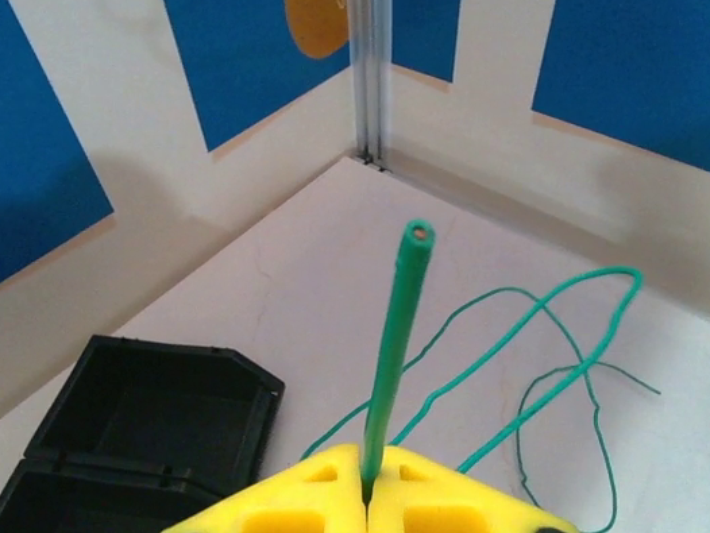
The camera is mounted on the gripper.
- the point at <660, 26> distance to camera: 50 cm
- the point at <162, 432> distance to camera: 51 cm
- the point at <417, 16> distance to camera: 66 cm
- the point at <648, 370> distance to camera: 53 cm
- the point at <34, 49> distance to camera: 42 cm
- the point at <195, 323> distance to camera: 60 cm
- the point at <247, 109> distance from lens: 62 cm
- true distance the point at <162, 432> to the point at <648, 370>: 49 cm
